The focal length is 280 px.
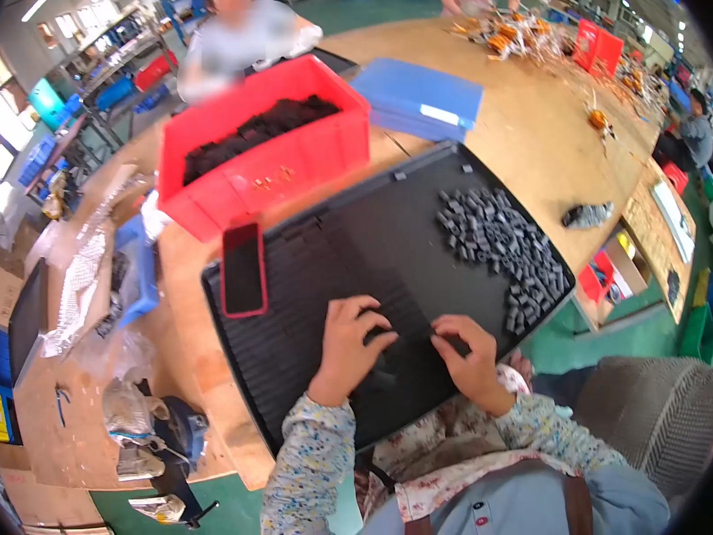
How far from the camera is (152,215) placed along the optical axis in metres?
0.49

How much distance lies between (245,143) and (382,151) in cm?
28.1

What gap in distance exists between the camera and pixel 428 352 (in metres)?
0.39

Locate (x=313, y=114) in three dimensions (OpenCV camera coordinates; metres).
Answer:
(-0.087, -0.319, 0.507)

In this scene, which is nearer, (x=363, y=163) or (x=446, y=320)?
(x=446, y=320)

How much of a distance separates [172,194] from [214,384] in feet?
1.10

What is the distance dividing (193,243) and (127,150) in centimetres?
78.4

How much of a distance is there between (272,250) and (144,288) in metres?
0.29

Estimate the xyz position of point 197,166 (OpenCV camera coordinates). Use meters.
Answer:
(-0.328, -0.209, 0.472)

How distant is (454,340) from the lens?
1.095 feet

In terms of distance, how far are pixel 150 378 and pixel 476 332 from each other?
0.58 m

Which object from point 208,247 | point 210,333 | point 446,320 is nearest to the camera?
point 446,320

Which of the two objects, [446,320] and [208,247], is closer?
[446,320]

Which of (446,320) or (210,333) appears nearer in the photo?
(446,320)

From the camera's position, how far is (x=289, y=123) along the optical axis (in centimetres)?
51.2

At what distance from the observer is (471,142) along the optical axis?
56.5 centimetres

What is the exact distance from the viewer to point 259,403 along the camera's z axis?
373mm

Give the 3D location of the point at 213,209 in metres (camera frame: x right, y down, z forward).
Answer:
(-0.256, -0.104, 0.439)

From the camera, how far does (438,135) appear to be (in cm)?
52.2

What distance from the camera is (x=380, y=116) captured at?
526mm

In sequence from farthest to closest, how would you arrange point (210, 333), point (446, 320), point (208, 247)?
1. point (208, 247)
2. point (210, 333)
3. point (446, 320)

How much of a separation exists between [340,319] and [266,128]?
0.43 metres

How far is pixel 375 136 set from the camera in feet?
1.85
